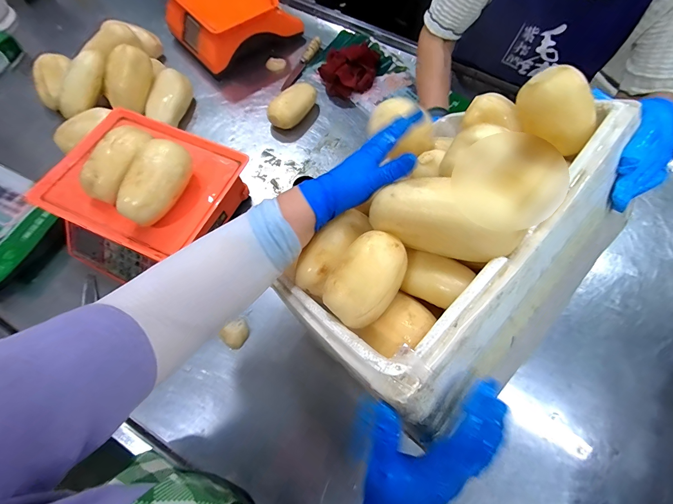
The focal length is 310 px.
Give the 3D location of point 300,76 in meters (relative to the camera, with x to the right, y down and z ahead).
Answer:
(-0.098, -0.478, 0.845)

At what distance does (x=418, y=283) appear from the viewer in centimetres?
34.3

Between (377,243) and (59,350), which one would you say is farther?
(377,243)

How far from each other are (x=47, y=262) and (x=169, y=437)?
1.409 ft

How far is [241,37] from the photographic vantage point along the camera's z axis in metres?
0.799

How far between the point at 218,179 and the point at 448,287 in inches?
17.18

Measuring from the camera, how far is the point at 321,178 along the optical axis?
359 mm

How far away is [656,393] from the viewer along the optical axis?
55.3 cm

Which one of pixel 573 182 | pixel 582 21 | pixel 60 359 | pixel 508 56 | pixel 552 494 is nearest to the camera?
pixel 60 359

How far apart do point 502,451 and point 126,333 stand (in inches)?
22.65

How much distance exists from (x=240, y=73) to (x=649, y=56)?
2.896 ft

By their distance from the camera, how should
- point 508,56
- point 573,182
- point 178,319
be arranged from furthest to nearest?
point 508,56, point 573,182, point 178,319

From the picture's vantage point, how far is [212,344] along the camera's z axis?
0.557 metres

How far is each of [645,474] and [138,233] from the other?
0.908 metres

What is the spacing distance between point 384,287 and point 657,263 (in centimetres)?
72.0

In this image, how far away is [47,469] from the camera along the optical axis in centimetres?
19.6

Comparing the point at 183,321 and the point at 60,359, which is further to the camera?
the point at 183,321

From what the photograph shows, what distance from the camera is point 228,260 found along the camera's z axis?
0.308 m

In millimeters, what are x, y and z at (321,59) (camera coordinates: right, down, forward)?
(-42, -546, 881)

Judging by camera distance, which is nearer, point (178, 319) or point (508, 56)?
point (178, 319)

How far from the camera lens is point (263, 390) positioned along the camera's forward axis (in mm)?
538

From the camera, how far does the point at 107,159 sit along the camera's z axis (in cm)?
49.9

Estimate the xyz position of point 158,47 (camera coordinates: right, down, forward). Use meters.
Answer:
(-0.470, -0.541, 0.821)
